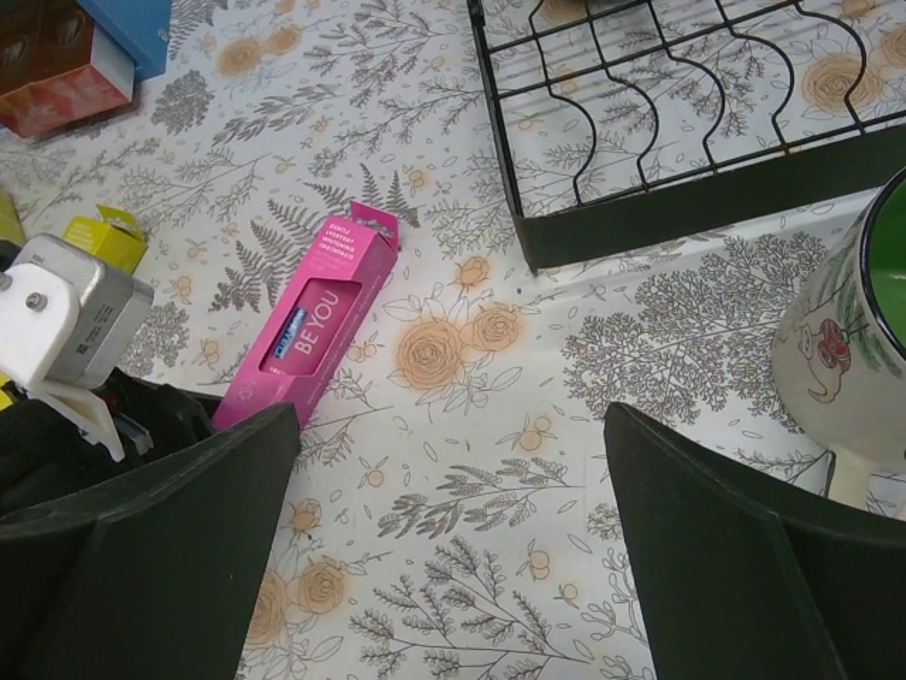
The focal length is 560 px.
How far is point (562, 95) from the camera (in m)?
0.356
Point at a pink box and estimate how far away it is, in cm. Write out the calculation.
Position in the image: (293, 357)
Edge pixels: (276, 306), (347, 345)
Size in the image = √((347 − 276)² + (345 − 306)²) = 81 px
Real size ≈ 4.6 cm
Distance from the camera = focal length × real size / size in the image = 560 × 4.6 / 81 = 31.8 cm
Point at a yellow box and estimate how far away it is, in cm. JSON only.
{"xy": [115, 240], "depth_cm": 38.9}
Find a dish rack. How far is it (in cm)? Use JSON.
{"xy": [637, 60], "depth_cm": 34.9}
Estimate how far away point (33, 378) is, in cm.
17.5
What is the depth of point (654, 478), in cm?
11.2
